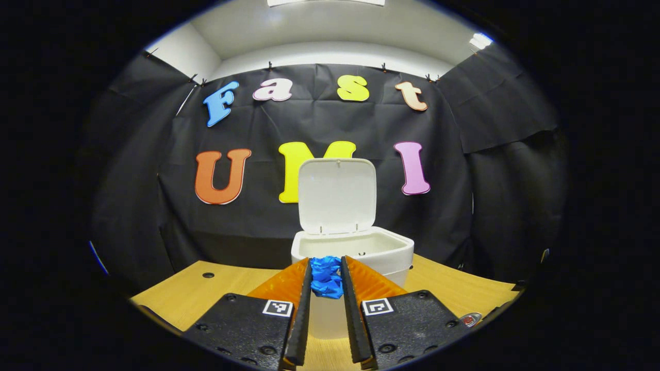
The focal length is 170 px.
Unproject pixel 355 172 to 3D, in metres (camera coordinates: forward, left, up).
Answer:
(0.374, -0.063, 0.044)

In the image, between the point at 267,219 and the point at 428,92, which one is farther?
the point at 428,92

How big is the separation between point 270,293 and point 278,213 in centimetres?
55.7

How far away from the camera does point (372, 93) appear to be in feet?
2.520

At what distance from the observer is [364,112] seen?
75.4cm

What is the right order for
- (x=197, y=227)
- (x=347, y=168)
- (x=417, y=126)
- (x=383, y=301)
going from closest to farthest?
(x=383, y=301) < (x=347, y=168) < (x=197, y=227) < (x=417, y=126)

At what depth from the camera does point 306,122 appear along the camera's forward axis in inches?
28.29

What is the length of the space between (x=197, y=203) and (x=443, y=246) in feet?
4.002

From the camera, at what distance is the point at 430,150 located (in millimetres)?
720

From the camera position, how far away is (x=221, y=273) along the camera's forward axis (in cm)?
46.5

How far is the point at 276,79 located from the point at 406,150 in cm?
84.9

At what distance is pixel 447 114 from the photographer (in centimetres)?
68.2

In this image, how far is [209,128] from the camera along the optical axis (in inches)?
25.24

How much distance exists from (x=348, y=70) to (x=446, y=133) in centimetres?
72.5

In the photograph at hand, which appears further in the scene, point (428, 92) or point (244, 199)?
point (428, 92)

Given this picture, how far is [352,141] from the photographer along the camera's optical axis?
727mm

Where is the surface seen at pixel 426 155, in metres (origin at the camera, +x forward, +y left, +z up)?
(0.716, -0.504, 0.197)

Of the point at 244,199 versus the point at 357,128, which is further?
the point at 357,128

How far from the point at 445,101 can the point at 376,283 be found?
115.7 centimetres

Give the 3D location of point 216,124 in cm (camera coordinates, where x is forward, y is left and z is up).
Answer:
(65.1, 58.2, 38.5)

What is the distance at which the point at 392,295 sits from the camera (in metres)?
0.076

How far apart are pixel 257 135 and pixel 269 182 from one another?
269 millimetres

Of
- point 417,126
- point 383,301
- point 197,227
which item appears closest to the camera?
point 383,301
